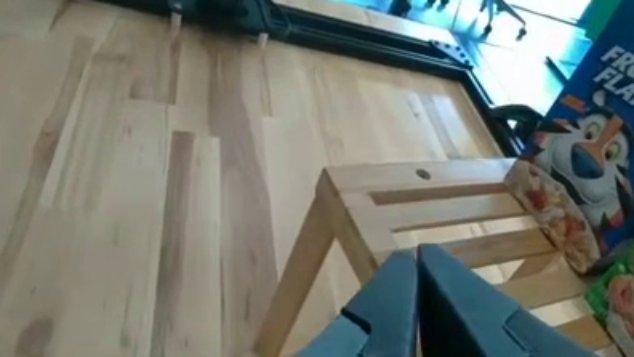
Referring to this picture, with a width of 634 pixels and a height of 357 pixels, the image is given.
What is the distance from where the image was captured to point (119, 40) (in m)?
0.59

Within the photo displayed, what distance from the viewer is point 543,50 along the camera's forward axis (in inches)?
143.84

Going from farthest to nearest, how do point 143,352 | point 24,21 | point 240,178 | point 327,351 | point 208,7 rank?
point 208,7 → point 24,21 → point 240,178 → point 143,352 → point 327,351

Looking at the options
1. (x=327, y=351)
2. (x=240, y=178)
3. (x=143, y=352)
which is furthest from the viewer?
(x=240, y=178)

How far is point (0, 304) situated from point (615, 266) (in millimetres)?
350

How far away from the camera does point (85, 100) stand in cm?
50.0

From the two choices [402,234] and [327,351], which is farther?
[402,234]

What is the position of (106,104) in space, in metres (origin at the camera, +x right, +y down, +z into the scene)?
(-0.194, -0.069, 0.505)

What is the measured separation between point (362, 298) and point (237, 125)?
476 mm

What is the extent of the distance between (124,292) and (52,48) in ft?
0.99

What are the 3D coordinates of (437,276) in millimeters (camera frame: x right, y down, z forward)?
(20, 16, 85)

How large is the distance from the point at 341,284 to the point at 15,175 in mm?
263

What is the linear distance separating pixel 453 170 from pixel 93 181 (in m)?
0.29

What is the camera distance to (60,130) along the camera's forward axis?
0.46m

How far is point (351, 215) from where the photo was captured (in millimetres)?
237

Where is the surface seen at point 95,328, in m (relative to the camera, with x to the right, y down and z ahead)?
(-0.139, 0.095, 0.343)

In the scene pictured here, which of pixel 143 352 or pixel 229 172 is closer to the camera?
pixel 143 352

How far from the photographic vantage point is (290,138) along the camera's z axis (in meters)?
0.55

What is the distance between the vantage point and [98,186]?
42.9 cm

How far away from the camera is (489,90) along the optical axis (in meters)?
0.75

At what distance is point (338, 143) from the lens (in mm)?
571

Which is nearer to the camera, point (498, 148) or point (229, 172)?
point (229, 172)

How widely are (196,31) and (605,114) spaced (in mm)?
531
